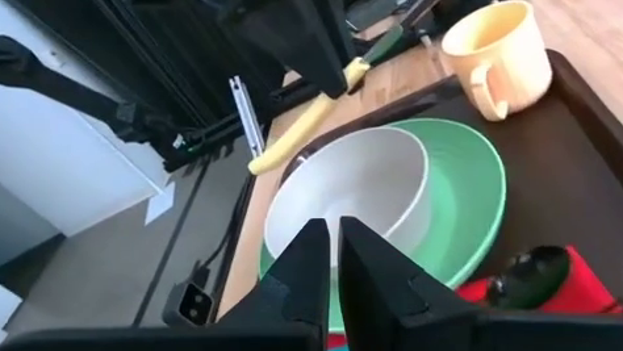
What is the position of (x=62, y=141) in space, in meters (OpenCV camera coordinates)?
(-1.938, -0.265, 3.190)

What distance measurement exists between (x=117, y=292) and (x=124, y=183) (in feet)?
3.556

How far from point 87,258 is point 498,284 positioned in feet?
11.959

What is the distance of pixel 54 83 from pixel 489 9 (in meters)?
0.697

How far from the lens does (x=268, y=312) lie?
0.061 metres

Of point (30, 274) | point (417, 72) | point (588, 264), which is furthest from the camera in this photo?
point (30, 274)

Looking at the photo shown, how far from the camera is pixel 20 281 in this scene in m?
3.700

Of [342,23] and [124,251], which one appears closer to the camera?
[342,23]

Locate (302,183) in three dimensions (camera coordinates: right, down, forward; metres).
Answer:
(-0.010, 0.008, 0.463)

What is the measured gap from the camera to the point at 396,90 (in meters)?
0.629

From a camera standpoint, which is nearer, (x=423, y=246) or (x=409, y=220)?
(x=409, y=220)

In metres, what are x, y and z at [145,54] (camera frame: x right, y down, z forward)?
(-1.137, -0.826, 2.820)

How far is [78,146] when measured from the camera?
3223 millimetres

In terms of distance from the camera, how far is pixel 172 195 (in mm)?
3302

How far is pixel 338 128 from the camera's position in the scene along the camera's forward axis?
593 millimetres

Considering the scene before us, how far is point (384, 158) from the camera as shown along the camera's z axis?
0.443 metres

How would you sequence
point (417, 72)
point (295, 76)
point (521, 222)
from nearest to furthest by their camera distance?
point (521, 222), point (417, 72), point (295, 76)

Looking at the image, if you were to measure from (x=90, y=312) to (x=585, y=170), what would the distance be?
9.829 ft

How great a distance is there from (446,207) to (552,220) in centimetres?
8.9

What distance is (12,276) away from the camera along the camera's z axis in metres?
3.795

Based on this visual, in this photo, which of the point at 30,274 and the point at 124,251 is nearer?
the point at 124,251

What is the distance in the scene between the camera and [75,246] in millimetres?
3687

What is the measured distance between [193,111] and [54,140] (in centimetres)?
113.9
